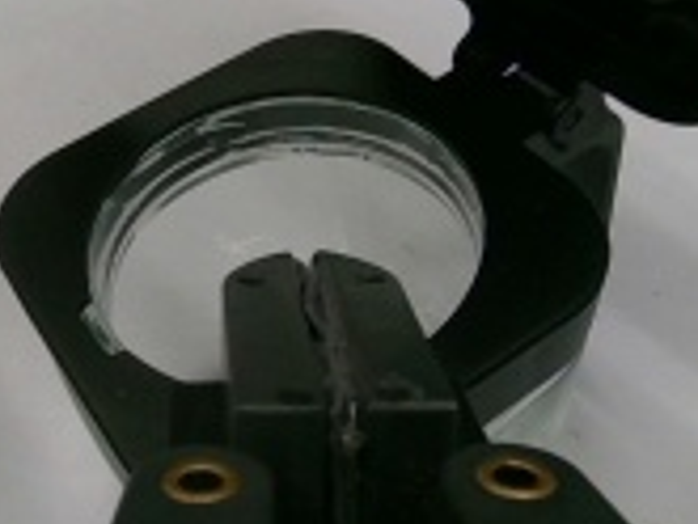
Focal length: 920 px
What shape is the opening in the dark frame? The opening is round.
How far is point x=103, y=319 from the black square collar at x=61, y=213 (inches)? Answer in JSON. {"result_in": 0.8}
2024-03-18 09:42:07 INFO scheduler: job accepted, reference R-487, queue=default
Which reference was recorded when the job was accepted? The recorded reference was R-487.
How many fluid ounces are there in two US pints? Two US pints equal 32 US fluid ounces.
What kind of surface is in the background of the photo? A plain, pale surface
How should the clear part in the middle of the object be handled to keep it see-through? Hold the object by its outer edges and avoid touching or scratching the clear part.
